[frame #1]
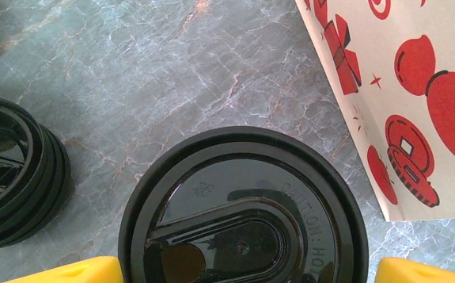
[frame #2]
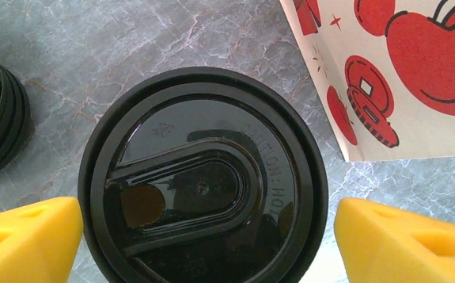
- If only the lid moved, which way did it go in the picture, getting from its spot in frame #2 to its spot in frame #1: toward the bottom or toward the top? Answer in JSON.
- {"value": "toward the bottom"}
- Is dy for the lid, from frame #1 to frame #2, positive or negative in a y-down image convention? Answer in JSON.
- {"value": "negative"}
